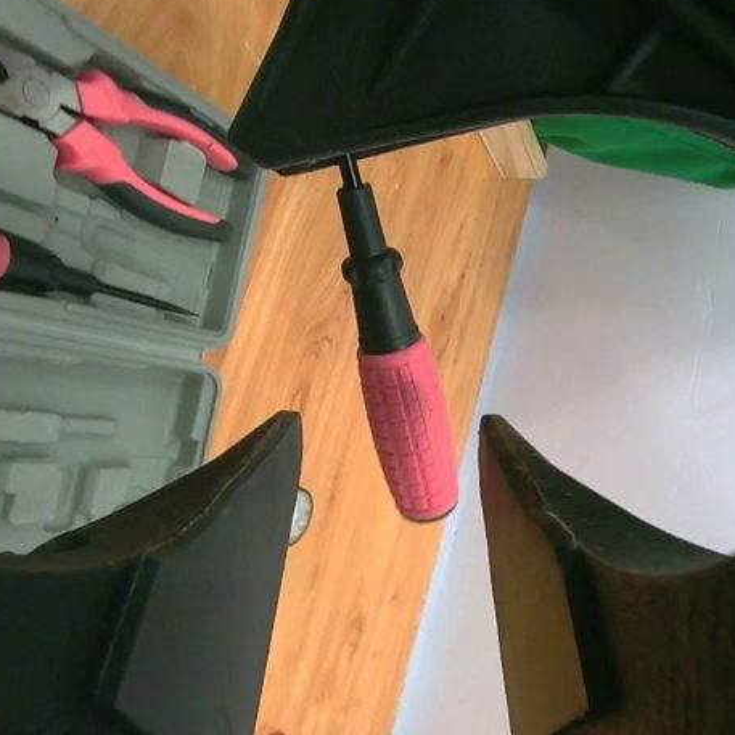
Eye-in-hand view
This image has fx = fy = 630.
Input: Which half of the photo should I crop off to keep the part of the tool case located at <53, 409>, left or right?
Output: right
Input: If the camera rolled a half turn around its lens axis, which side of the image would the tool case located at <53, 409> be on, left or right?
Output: right
